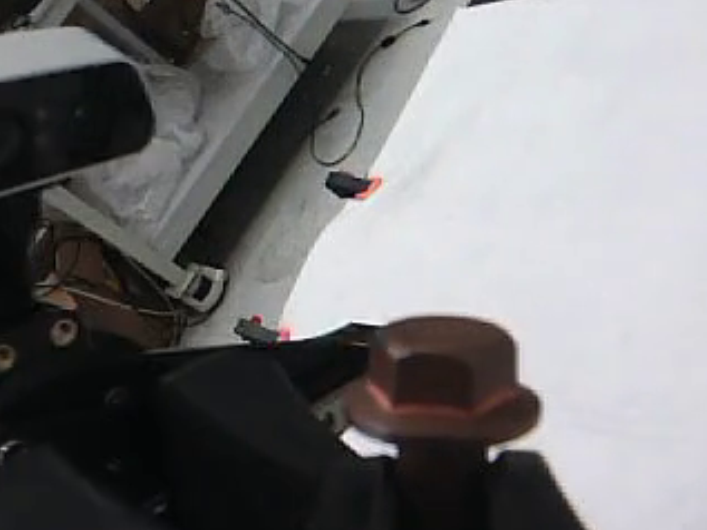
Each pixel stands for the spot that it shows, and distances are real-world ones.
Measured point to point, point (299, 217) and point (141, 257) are 0.35 m apart.
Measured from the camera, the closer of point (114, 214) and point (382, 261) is point (382, 261).
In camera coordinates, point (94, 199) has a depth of 2.41 m.
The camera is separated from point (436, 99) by 0.79 m.
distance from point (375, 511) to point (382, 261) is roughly 0.61 m
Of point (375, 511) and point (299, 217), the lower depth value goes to point (375, 511).
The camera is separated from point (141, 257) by 2.37 m.
